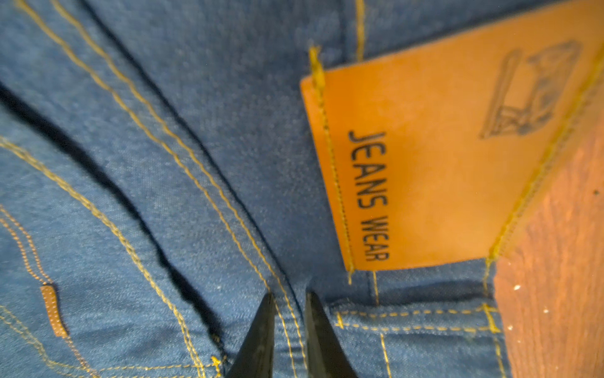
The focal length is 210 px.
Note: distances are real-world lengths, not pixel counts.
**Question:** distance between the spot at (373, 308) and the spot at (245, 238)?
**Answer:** ~6.4 cm

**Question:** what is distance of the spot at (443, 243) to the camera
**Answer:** ~7.5 cm

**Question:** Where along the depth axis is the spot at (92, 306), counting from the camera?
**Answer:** ~10.9 cm

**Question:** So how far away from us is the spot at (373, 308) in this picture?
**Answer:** ~9.3 cm

